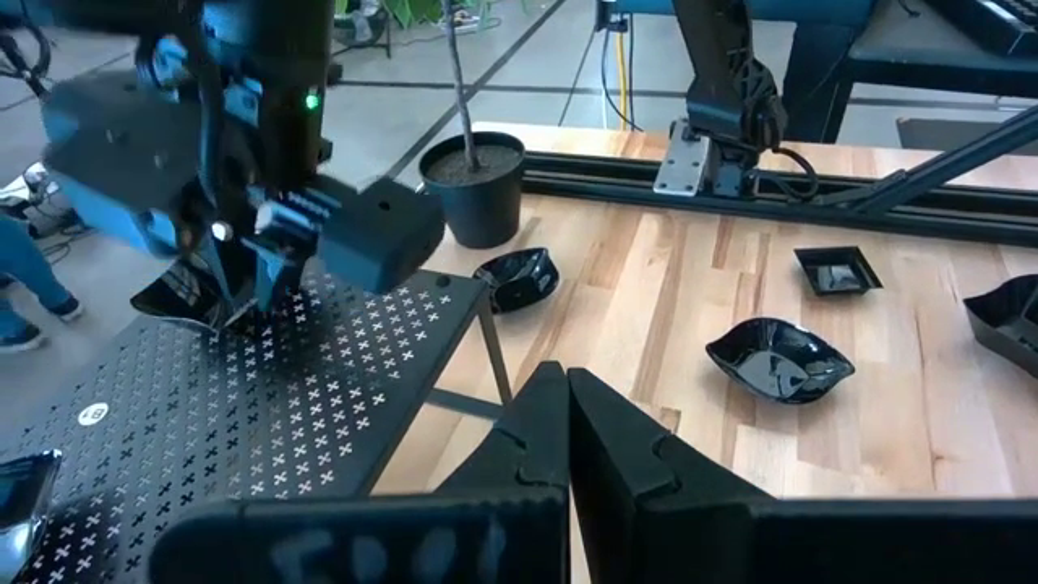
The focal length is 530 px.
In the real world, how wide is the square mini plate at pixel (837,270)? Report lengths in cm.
6.4 centimeters.

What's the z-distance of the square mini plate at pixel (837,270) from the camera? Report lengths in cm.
50.7 centimeters.

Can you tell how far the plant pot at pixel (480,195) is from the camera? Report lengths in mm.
560 millimeters.

